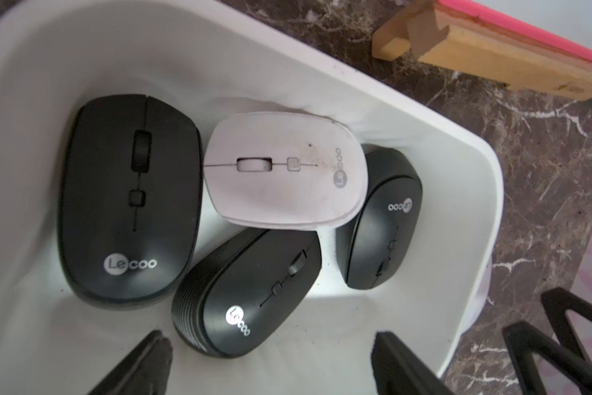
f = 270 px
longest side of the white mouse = 3.5 inches
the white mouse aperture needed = 2.2 inches
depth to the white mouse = 5.3 inches
